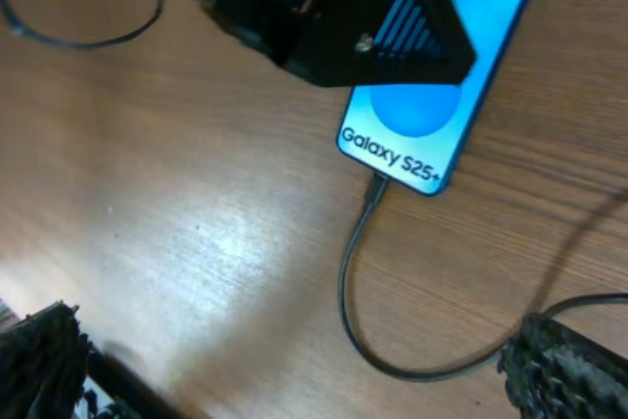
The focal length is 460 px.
For the fingers to line up with the phone, the hand should shift 61mm right.
Judging by eye, the phone is 268mm from the camera.
